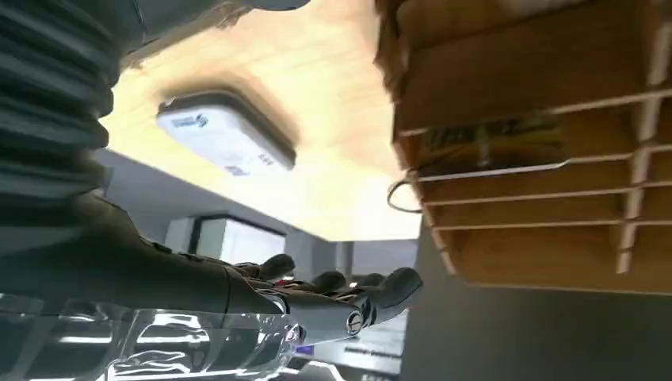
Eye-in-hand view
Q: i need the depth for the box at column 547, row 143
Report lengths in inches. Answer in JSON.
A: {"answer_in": 5.0}
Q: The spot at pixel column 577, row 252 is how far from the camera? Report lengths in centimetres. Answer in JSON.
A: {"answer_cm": 22.4}
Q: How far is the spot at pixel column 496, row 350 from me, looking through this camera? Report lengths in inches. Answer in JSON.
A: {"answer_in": 12.4}
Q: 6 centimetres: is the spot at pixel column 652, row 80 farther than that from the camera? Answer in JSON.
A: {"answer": true}
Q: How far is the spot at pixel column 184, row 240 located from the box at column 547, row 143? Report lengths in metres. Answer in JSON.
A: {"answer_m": 4.161}
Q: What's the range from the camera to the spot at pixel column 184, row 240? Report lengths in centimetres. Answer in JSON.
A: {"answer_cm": 384.1}
